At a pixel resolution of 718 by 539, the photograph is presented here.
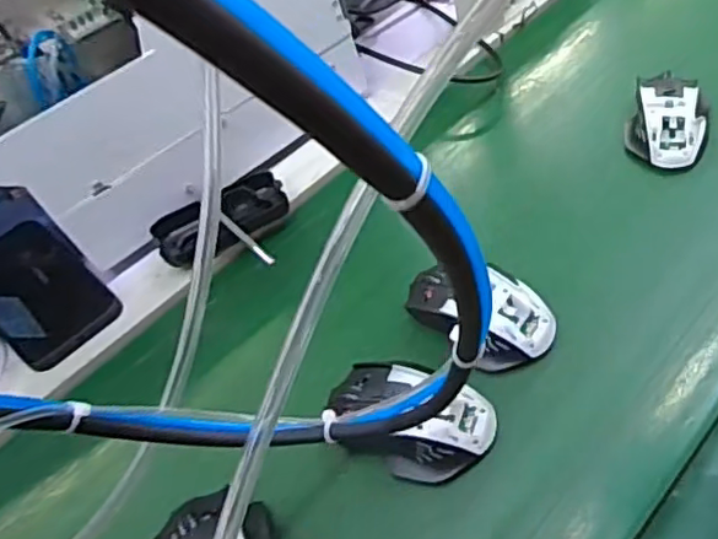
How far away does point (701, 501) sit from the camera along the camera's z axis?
42.6cm

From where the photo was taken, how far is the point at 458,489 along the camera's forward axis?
1.613 ft

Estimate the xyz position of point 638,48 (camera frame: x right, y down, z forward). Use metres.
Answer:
(0.289, -0.229, 0.709)

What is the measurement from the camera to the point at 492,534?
0.475m

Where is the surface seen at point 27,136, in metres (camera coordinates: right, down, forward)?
(-0.227, -0.095, 0.581)

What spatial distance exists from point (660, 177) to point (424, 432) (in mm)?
322

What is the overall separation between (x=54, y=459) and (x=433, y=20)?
0.557m

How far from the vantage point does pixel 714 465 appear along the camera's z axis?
43.9 cm

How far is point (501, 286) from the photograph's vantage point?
0.537 metres

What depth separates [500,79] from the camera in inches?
29.02

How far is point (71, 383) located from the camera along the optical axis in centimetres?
60.8

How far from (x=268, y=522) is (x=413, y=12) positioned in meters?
0.574

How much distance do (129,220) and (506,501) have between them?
14.92 inches

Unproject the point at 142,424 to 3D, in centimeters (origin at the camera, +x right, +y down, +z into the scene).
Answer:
(-9.2, 6.9, 35.8)

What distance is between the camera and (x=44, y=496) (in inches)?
22.75

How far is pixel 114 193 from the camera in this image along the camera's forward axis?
0.630m
